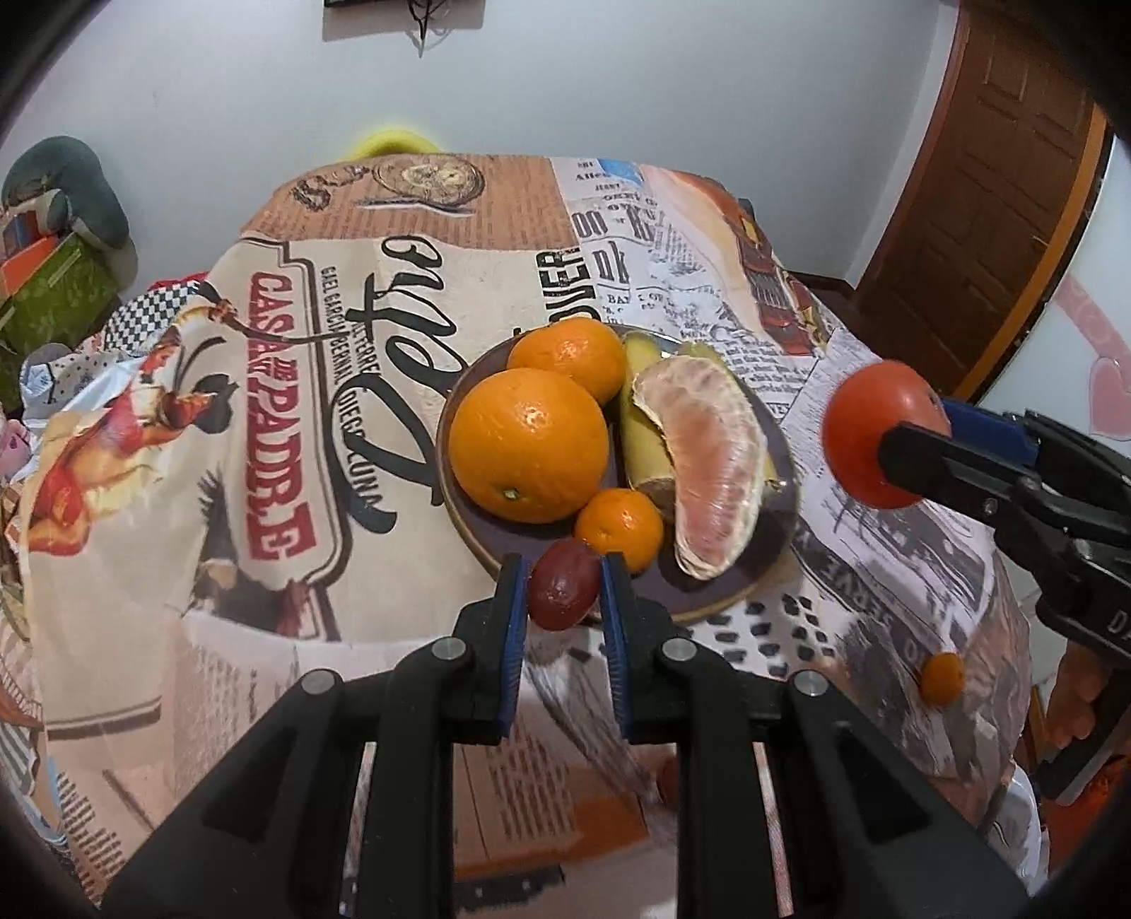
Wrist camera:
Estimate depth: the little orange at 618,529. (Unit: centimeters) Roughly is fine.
Approx. 17 centimeters
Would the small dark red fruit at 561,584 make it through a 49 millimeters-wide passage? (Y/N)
Y
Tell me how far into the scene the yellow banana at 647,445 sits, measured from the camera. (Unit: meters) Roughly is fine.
Approx. 0.20 meters
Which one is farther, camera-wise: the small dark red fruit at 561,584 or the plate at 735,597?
The plate
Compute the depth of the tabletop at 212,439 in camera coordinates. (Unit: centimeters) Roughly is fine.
Approx. 18 centimeters
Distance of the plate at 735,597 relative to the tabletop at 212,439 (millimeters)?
Approx. 280 millimeters
